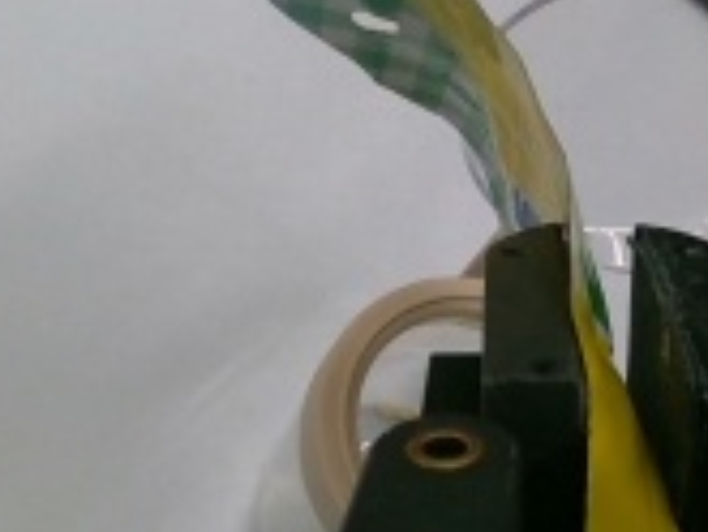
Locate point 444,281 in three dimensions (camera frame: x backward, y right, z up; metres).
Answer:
(-0.231, 0.023, -0.004)

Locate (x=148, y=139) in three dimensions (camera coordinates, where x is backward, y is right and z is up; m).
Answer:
(-0.339, -0.069, 0.043)

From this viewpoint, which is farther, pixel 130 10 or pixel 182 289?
pixel 130 10

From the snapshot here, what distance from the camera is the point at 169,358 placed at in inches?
11.94

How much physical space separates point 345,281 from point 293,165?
4.9 cm

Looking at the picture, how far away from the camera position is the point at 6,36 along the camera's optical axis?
0.344 m

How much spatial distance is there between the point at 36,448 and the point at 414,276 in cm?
13.4

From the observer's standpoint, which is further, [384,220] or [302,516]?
[384,220]

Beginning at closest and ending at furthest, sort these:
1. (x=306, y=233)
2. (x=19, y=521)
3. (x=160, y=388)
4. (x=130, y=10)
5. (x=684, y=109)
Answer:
(x=684, y=109) → (x=19, y=521) → (x=160, y=388) → (x=306, y=233) → (x=130, y=10)

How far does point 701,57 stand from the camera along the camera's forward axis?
185mm

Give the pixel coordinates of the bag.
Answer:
(521, 135)

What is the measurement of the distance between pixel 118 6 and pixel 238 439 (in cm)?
17.0

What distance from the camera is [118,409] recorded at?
29.3 cm

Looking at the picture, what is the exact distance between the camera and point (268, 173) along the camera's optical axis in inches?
13.52

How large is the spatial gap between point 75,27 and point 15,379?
13.4cm

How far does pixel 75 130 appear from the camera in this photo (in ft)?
1.094

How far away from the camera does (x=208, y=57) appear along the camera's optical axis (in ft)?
1.185

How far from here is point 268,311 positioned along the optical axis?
1.045 feet
